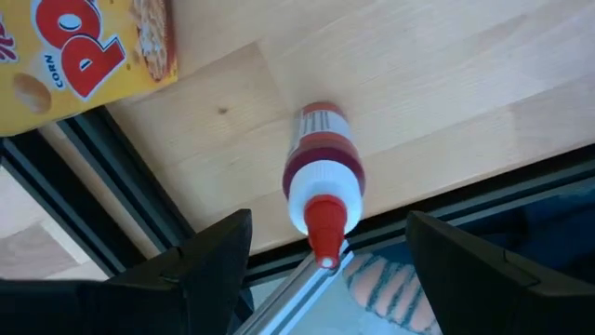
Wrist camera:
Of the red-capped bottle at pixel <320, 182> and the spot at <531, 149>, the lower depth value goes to the red-capped bottle at pixel <320, 182>.
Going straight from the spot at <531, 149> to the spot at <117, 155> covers 10.6 inches.
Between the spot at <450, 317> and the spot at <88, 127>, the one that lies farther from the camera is the spot at <88, 127>.
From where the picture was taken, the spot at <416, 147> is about 7.8 inches away.
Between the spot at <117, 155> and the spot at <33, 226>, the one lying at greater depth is the spot at <33, 226>.
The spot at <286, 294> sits 8.2 inches from the camera.
